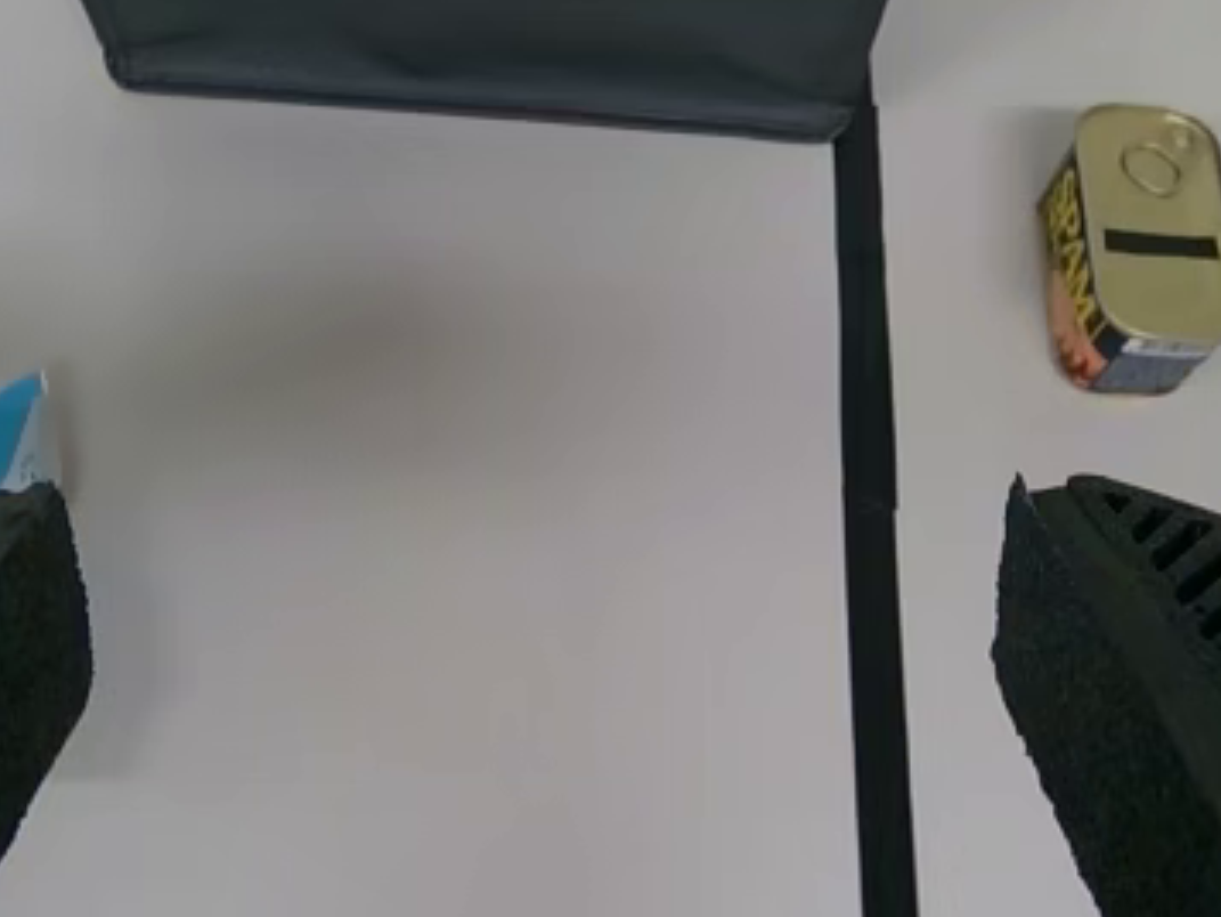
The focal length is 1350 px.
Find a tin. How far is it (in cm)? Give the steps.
Pixel: (1150, 295)
Endpoints: (1121, 108), (1162, 392)
Size in the image = √((1162 - 1121)² + (392 - 108)²) = 287 px
True size ≈ 10.8 cm
Depth = focal length × true size / size in the image = 1350 × 10.8 / 287 = 50.8 cm
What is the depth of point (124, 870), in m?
0.406
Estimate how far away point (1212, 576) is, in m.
0.098
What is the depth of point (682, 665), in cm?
44.5
